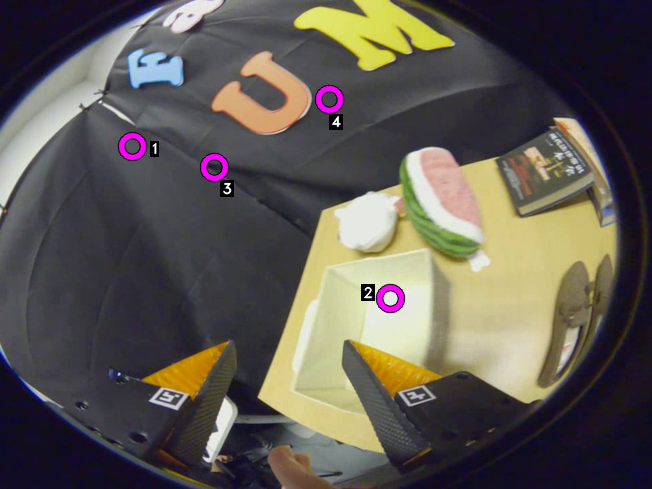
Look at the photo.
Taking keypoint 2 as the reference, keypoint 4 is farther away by 7.1 centimetres.
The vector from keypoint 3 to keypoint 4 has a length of 59.9 centimetres.
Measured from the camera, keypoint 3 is 81.2 centimetres away.
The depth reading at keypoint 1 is 54.2 centimetres.
